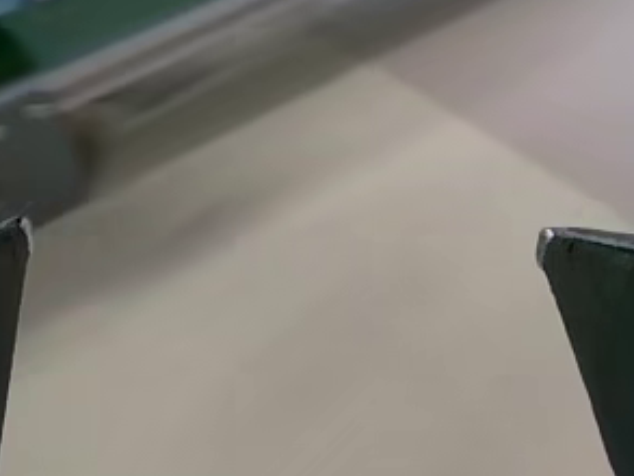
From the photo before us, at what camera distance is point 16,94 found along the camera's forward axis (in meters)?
0.360

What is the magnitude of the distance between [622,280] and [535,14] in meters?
0.428

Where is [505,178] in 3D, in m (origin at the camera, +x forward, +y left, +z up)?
(0.379, -0.080, 0.026)

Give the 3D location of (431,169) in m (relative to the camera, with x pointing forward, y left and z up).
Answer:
(0.391, -0.051, 0.031)

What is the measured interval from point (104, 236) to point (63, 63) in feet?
0.263

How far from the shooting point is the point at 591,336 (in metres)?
0.099

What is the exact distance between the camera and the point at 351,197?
383 millimetres

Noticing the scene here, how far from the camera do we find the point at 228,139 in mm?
431

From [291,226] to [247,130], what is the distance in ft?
0.270

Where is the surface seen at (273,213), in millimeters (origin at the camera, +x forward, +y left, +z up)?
(381, 19, 11)

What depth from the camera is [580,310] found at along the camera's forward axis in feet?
0.332

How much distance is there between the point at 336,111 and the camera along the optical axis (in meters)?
0.439

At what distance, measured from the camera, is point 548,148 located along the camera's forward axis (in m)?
0.391

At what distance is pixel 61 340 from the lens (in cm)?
33.4

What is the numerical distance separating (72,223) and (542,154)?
214 mm

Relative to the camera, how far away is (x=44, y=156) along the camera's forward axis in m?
0.377
